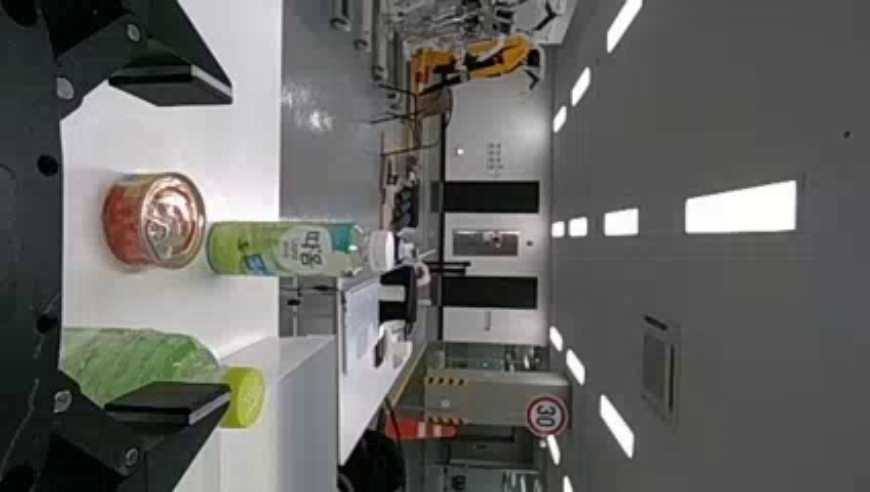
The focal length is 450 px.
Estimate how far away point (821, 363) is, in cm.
177.2
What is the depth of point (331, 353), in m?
0.567
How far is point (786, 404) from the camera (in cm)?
197.1
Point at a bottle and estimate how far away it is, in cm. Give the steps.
Location: (255, 249)
Endpoints: (301, 222), (301, 275)
Span in the image = 275 - 222 = 53 px
Physical span ≈ 5.0 cm
Distance from the camera = focal length * physical span / span in the image = 450 * 5.0 / 53 = 42.5 cm
